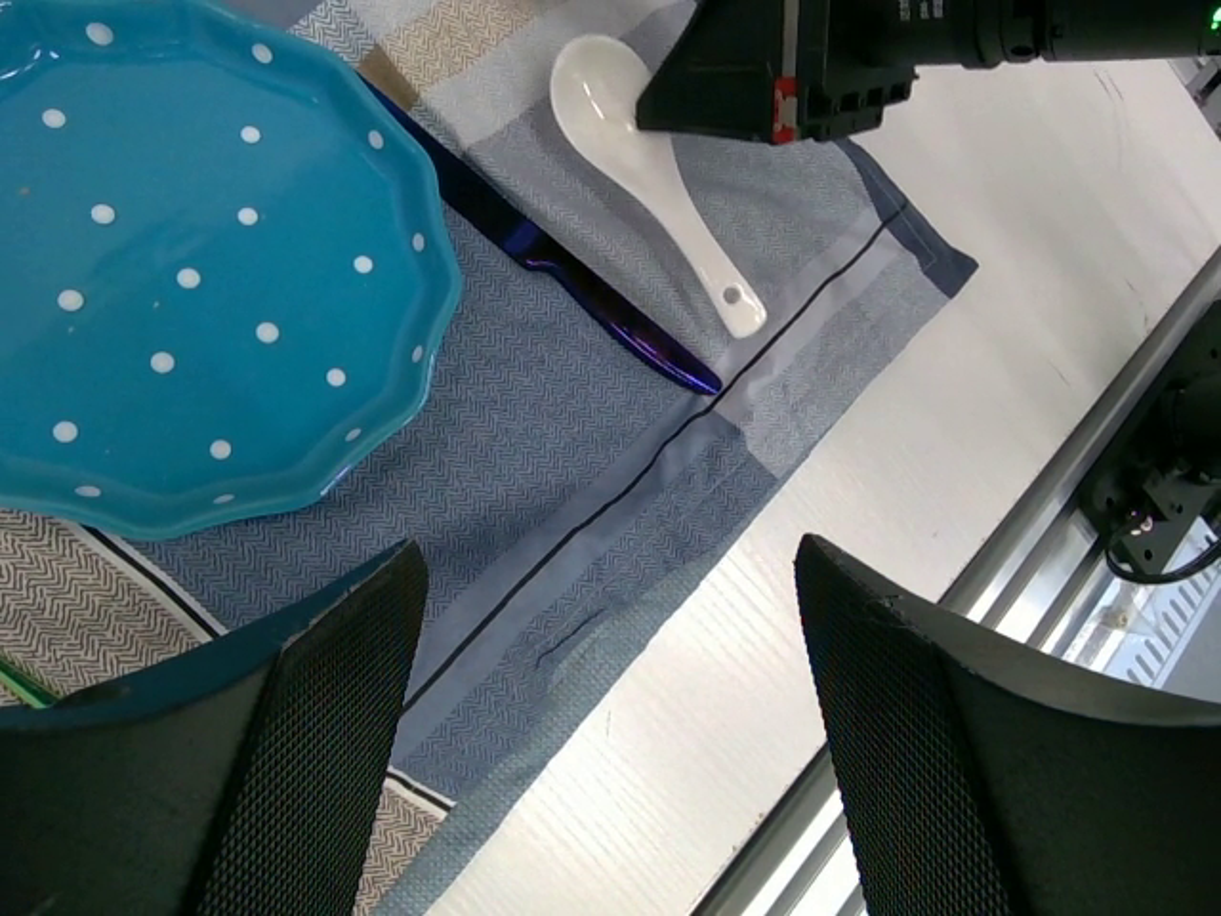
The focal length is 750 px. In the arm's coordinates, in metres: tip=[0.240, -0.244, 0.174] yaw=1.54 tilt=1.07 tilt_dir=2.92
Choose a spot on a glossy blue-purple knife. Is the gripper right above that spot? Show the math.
Glossy blue-purple knife: at (468, 191)
Where the gripper would land: (485, 566)
Error right in the picture ≈ -0.010 m
Error up in the picture ≈ 0.162 m
Picture right, in the arm's axes = (cos(yaw), sin(yaw)) = (cos(1.54), sin(1.54)) = (0.031, 1.000)
Picture up, in the arm's axes = (-sin(yaw), cos(yaw)) = (-1.000, 0.031)
Move = error right × picture right + error up × picture up = -0.010 × (0.031, 1.000) + 0.162 × (-1.000, 0.031) = (-0.162, -0.005) m
Target = tip + move = (0.240, -0.244) + (-0.162, -0.005) = (0.078, -0.249) m
Length of the move = √((-0.162)² + (-0.005)²) = 0.162 m
Lined up (within 0.02 m)? 0.162 ≥ 0.02, so no
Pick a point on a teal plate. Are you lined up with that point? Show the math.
Teal plate: at (231, 281)
Where the gripper would land: (485, 566)
Error right in the picture ≈ -0.098 m
Error up in the picture ≈ 0.106 m
Picture right, in the arm's axes = (cos(yaw), sin(yaw)) = (cos(1.54), sin(1.54)) = (0.031, 1.000)
Picture up, in the arm's axes = (-sin(yaw), cos(yaw)) = (-1.000, 0.031)
Move = error right × picture right + error up × picture up = -0.098 × (0.031, 1.000) + 0.106 × (-1.000, 0.031) = (-0.109, -0.095) m
Target = tip + move = (0.240, -0.244) + (-0.109, -0.095) = (0.131, -0.339) m
Length of the move = √((-0.109)² + (-0.095)²) = 0.145 m
Lined up (within 0.02 m)? 0.145 ≥ 0.02, so no
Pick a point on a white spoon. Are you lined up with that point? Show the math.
White spoon: at (600, 77)
Where the gripper would land: (485, 566)
Error right in the picture ≈ 0.044 m
Error up in the picture ≈ 0.216 m
Picture right, in the arm's axes = (cos(yaw), sin(yaw)) = (cos(1.54), sin(1.54)) = (0.031, 1.000)
Picture up, in the arm's axes = (-sin(yaw), cos(yaw)) = (-1.000, 0.031)
Move = error right × picture right + error up × picture up = 0.044 × (0.031, 1.000) + 0.216 × (-1.000, 0.031) = (-0.215, 0.051) m
Target = tip + move = (0.240, -0.244) + (-0.215, 0.051) = (0.025, -0.193) m
Length of the move = √((-0.215)² + 0.051²) = 0.221 m
Lined up (within 0.02 m)? 0.221 ≥ 0.02, so no
